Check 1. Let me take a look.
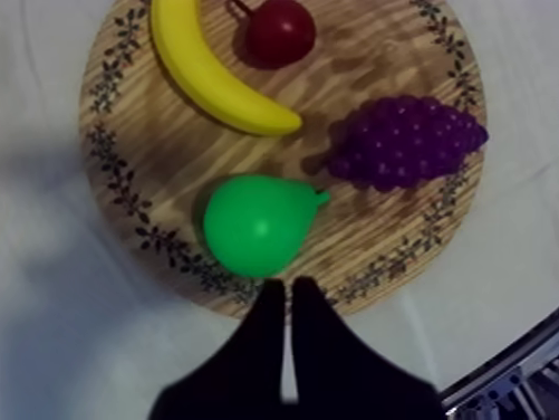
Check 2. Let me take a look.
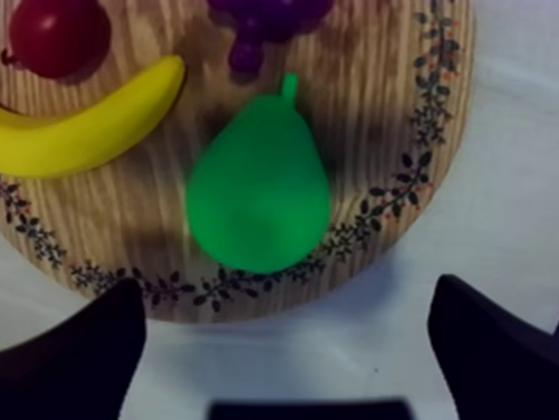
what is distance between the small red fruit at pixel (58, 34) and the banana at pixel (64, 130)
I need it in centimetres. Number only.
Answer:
5
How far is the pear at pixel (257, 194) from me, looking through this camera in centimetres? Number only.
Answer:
20
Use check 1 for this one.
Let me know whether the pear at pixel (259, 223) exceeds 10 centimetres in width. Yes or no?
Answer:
no
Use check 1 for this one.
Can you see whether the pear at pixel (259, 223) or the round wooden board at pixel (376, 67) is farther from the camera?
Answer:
round wooden board
